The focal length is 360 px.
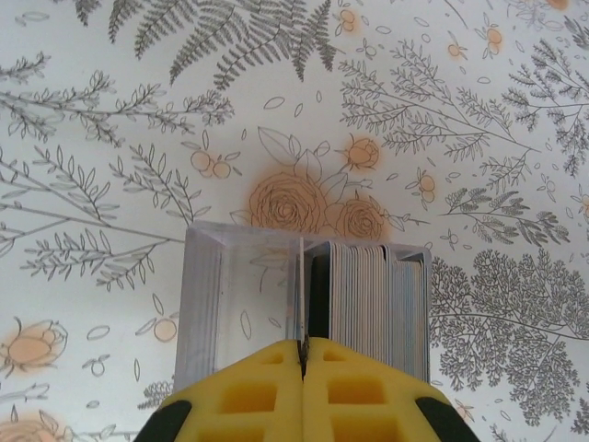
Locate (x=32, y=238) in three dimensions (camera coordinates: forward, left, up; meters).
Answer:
(0.142, 0.106, -0.007)

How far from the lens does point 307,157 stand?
0.189 m

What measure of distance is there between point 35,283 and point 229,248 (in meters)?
0.078

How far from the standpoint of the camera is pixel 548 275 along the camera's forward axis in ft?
0.776

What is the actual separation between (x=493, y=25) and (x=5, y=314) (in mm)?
330

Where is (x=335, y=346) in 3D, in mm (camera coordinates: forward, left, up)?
(83, -9, -29)

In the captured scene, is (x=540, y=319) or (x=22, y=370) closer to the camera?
(x=22, y=370)

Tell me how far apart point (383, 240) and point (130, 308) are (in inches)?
5.08

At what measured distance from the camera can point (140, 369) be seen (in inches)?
5.83

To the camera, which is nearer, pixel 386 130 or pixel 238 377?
pixel 238 377

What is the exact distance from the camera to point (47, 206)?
14.5cm

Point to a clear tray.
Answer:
(221, 304)

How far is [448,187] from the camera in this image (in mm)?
218

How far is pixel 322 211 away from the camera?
0.187m

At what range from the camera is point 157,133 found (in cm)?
16.4

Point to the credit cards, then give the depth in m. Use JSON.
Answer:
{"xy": [368, 295], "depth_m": 0.115}

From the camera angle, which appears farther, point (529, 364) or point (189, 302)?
point (529, 364)

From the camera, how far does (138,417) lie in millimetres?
145

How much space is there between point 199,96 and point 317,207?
8.0 cm
